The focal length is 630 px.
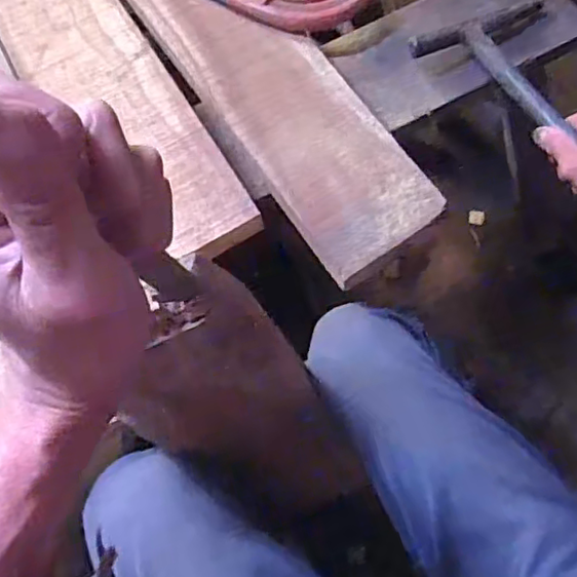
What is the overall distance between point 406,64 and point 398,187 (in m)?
0.167

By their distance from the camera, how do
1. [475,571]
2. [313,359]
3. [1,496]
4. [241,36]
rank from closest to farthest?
[1,496]
[475,571]
[313,359]
[241,36]

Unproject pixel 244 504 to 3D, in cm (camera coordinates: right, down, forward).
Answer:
(-3.3, 17.2, 52.6)

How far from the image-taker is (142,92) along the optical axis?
2.079 ft

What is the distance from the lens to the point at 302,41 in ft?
2.032

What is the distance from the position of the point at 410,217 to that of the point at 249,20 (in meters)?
0.274

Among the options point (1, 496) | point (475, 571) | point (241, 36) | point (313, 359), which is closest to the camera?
point (1, 496)

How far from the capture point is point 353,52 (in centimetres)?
66.4

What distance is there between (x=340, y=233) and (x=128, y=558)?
0.305m

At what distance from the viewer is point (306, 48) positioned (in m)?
0.619

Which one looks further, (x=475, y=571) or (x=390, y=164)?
(x=390, y=164)

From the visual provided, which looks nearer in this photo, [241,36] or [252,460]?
[252,460]

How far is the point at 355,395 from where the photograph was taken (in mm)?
529

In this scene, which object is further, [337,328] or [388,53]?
[388,53]

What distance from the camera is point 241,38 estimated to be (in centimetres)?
63.2

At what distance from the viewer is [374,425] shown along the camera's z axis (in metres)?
0.524

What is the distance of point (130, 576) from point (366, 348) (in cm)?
24.7

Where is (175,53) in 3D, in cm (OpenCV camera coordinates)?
(-11.7, -24.5, 64.0)

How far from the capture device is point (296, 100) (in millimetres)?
608

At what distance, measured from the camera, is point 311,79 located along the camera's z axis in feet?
1.989

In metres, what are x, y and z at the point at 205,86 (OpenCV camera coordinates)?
(-0.082, -0.204, 0.622)

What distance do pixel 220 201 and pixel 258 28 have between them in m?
0.197

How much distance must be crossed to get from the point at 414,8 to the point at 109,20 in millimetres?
337
